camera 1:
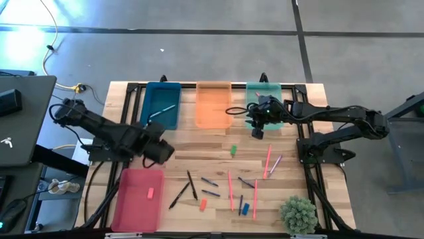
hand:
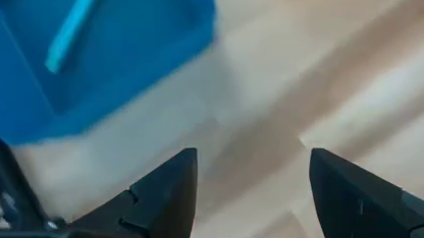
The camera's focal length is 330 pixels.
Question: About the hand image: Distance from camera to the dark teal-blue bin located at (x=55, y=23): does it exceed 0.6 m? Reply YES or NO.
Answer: NO

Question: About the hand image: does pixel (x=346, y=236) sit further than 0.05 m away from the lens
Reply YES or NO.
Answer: YES

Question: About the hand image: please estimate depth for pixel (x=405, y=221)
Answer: 0.061 m

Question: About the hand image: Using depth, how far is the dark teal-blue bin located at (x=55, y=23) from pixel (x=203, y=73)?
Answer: 0.155 m

